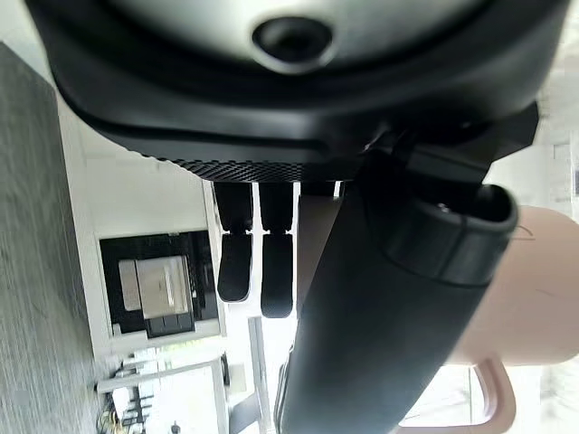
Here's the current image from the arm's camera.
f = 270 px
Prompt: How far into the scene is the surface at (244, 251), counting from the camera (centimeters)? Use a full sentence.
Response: The range from the camera to the surface at (244, 251) is 14.7 cm.

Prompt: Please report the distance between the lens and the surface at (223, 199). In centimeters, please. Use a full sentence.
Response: Along the camera's viewing axis, the surface at (223, 199) is 13.1 cm out.

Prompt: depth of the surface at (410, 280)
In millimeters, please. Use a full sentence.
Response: Relative to the camera, the surface at (410, 280) sits at a depth of 66 mm.

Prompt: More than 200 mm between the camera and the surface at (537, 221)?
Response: nope

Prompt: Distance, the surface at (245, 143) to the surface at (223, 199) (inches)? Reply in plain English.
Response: Straight-line distance, the surface at (245, 143) to the surface at (223, 199): 3.0 in.

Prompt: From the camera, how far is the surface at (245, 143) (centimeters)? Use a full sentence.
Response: The surface at (245, 143) is at a depth of 6.0 cm.

